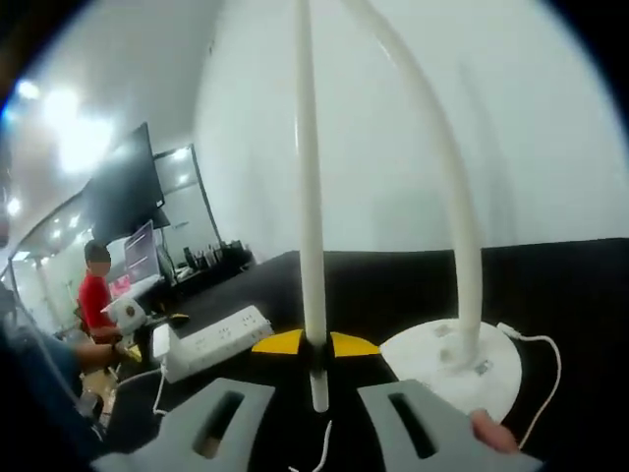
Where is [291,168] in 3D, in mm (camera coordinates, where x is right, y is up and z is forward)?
(-90, 241, 700)

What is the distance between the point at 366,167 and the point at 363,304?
307 millimetres

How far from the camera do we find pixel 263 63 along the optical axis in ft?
1.87

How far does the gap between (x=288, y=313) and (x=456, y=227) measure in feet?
1.04

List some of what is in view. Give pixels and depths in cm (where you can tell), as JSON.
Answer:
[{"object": "desk lamp", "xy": [465, 226], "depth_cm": 9.5}, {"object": "thin white cord", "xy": [559, 369]}]

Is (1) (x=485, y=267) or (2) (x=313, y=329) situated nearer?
(2) (x=313, y=329)

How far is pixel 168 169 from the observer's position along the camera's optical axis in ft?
7.12

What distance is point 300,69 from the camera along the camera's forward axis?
0.08 m

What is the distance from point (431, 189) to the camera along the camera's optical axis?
13.67 inches

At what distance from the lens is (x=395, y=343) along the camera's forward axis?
17.6cm

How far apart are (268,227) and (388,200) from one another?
74.1 centimetres

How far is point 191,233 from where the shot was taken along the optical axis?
234.3 centimetres

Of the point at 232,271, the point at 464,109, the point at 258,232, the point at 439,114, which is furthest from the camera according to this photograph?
the point at 232,271

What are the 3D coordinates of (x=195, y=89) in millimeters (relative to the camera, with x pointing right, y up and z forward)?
(-1251, 1516, 1462)

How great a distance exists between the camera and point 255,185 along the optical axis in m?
1.01

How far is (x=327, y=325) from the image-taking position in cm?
27.8

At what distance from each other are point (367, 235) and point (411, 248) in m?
0.13

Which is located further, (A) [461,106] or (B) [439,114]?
(A) [461,106]
